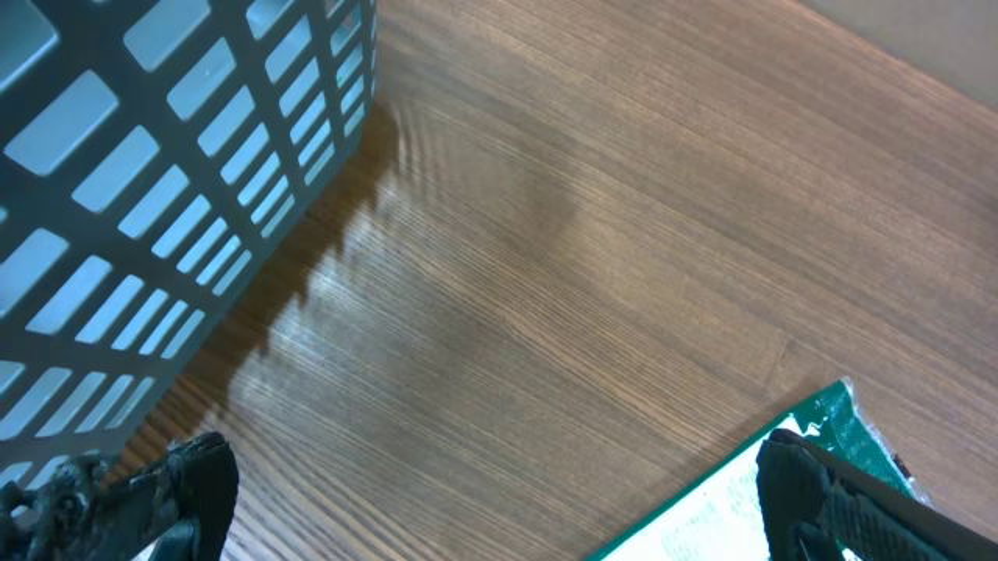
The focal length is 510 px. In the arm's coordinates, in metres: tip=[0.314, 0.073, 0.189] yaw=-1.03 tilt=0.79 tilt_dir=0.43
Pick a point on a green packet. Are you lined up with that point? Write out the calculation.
Green packet: pixel (705, 527)
Going straight down, the gripper lands at: (456, 455)
Gap right in the picture ≈ 0.143 m
Gap up in the picture ≈ -0.037 m
Picture right, in the arm's axes = (cos(yaw), sin(yaw)) = (cos(-1.03), sin(-1.03)) = (0.515, -0.857)
Picture up, in the arm's axes = (-sin(yaw), cos(yaw)) = (0.857, 0.515)
Move = gap right × picture right + gap up × picture up = 0.143 × (0.515, -0.857) + (-0.037) × (0.857, 0.515) = (0.042, -0.142) m
New position = tip + move = (0.314, 0.073) + (0.042, -0.142) = (0.356, -0.069) m
Length of the move = √(0.042² + (-0.142)²) = 0.148 m
Lined up (within 0.02 m)? 0.148 ≥ 0.02, so no
